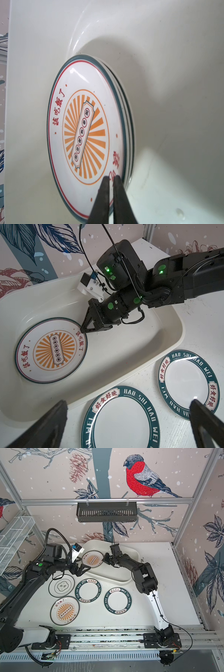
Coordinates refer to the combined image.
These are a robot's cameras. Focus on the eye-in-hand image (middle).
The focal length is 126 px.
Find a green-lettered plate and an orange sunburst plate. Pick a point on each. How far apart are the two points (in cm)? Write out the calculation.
Green-lettered plate: at (120, 422), depth ≈ 30.7 cm
Orange sunburst plate: at (50, 350), depth ≈ 35.1 cm
Gap across the image ≈ 25.2 cm
Depth gap = 35.1 - 30.7 = 4.4 cm
Total distance = √(gap across the image² + depth gap²) = √(25.2² + 4.4²) = 25.6 cm
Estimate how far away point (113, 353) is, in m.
0.385
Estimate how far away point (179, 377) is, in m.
0.376
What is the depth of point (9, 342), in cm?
32.6
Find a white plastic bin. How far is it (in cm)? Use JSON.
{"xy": [124, 348], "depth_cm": 39.7}
